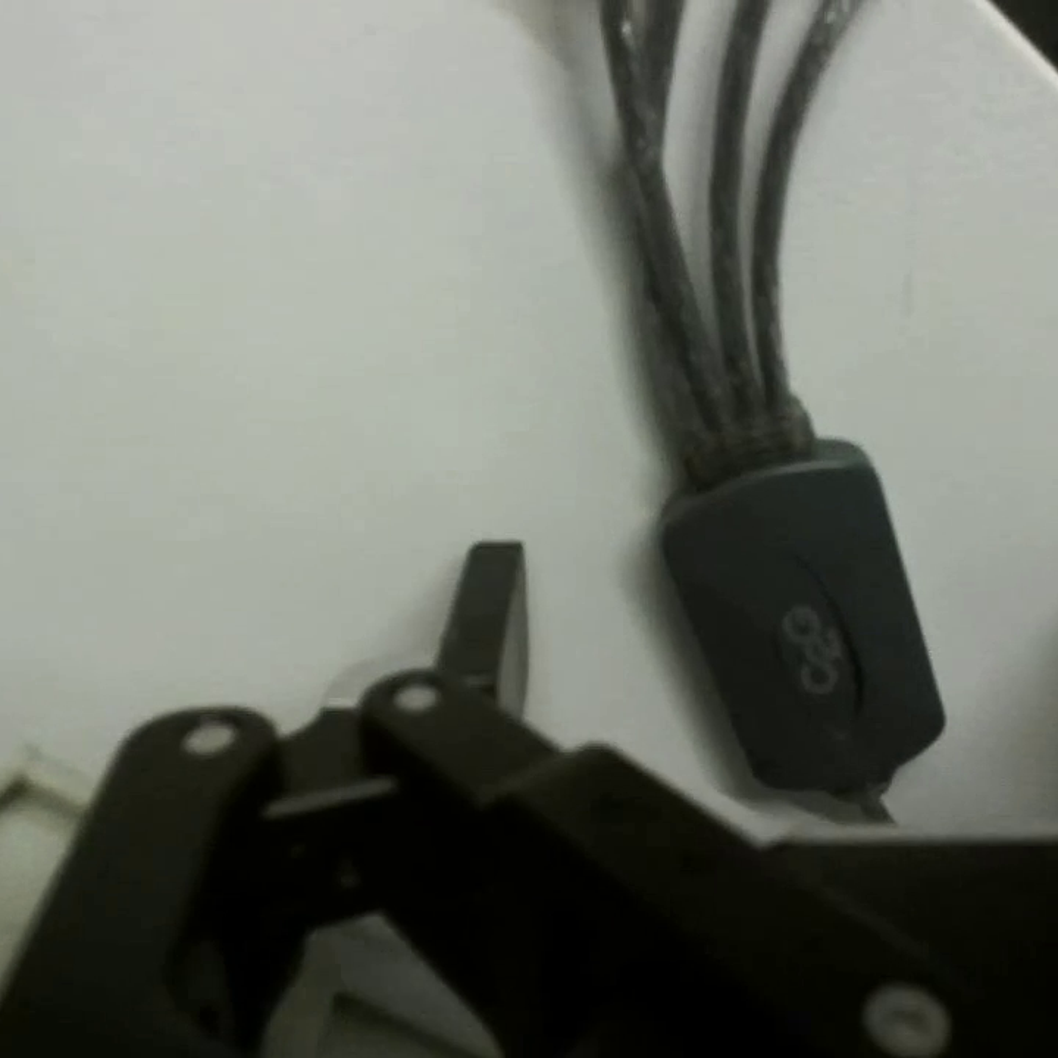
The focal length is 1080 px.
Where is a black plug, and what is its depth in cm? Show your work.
Location: (781, 548)
Edge pixels: (710, 668), (909, 592)
Size in pixels = sqrt((909 - 710)^2 + (668 - 592)^2) = 213 px
Real size ≈ 2.7 cm
Depth = focal length * real size / size in pixels = 1080 * 2.7 / 213 = 13.7 cm
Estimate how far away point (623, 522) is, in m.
0.142
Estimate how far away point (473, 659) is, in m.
0.126
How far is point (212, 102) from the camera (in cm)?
12.0
